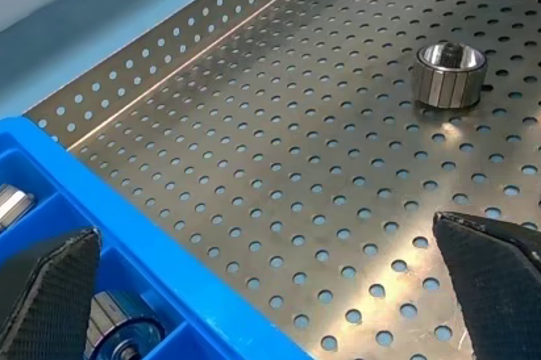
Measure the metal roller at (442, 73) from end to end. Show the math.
Actual span ≈ 3.8 cm
Edges: (414, 68), (482, 82)
Span in the image = sqrt((482 - 414)^2 + (82 - 68)^2) = 69 px
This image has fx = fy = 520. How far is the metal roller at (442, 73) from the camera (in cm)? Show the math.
Depth = focal length * actual span / span in the image = 520 * 3.8 / 69 = 28.6 cm
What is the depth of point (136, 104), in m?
0.395
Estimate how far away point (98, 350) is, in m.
0.186
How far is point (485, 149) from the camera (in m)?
0.266
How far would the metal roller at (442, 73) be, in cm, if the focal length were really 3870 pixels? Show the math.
Depth = focal length * actual span / span in the image = 3870 * 3.8 / 69 = 213.1 cm
